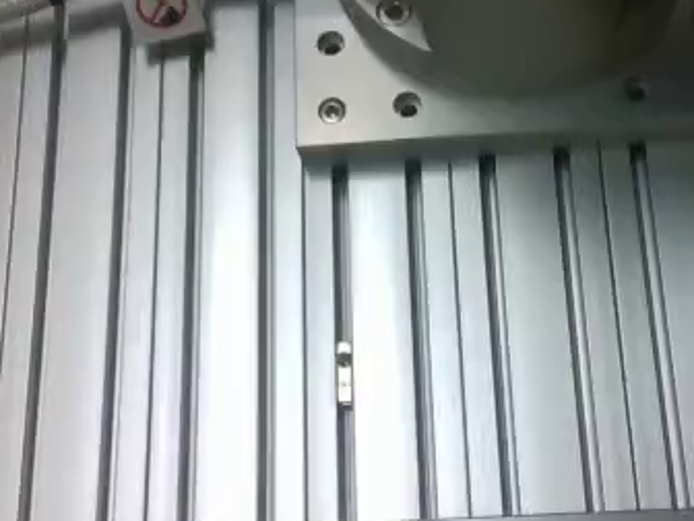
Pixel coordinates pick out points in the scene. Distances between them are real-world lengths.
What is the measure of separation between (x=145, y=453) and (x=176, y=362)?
36 millimetres

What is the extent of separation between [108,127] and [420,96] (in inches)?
5.29

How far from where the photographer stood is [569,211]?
0.49m

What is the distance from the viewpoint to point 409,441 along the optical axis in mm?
470

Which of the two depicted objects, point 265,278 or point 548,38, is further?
point 265,278

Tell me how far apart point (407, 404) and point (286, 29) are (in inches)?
6.76

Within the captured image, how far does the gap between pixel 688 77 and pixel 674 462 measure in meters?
0.15

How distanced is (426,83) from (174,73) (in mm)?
113

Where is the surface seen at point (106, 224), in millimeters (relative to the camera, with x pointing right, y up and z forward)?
(-97, 15, 516)

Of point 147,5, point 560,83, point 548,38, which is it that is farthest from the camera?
point 147,5

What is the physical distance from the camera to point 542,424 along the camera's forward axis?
466 mm

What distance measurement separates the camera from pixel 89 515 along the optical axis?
0.48 m

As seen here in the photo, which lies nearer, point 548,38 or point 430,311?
point 548,38

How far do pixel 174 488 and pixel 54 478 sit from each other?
0.05 meters

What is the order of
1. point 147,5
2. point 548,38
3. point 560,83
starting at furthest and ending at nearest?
point 147,5, point 560,83, point 548,38

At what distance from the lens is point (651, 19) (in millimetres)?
467

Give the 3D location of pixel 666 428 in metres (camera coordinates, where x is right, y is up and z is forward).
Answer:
(0.117, -0.061, 0.462)

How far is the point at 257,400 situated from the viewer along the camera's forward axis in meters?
0.48

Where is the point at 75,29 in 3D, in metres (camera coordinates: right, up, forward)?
(-0.117, 0.100, 0.548)

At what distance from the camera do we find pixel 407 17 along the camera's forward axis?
473mm

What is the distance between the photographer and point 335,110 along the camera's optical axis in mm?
498

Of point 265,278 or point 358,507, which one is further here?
point 265,278

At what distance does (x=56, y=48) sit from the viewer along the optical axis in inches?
21.58
